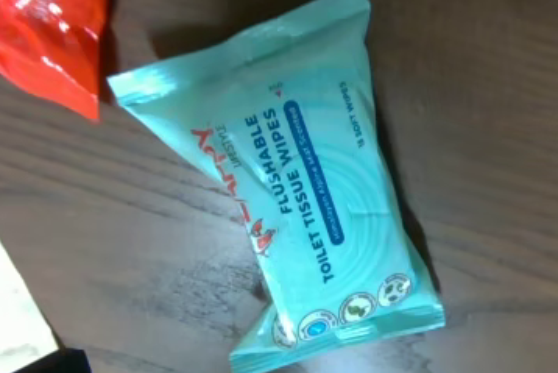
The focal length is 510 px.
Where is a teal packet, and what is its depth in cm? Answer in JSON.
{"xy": [256, 105], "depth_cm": 15.3}
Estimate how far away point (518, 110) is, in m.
0.191
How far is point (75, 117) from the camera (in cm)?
19.0
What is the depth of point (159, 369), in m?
0.226
